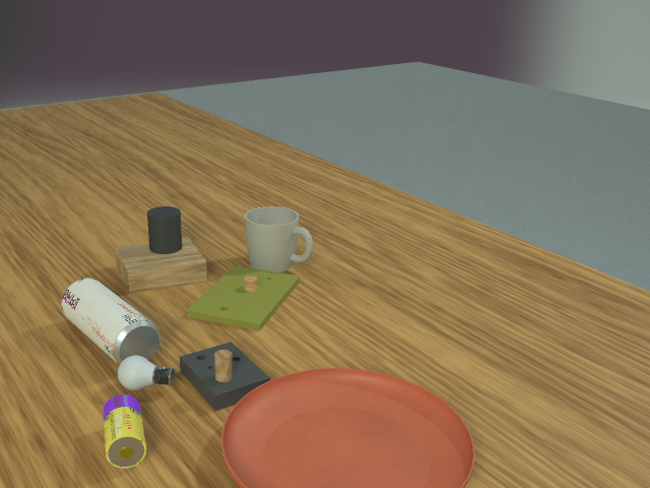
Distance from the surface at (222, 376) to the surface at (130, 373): 88 mm
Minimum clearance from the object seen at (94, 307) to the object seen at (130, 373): 10 mm
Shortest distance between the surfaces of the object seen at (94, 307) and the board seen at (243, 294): 71 mm
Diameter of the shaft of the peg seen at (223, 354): 16 mm
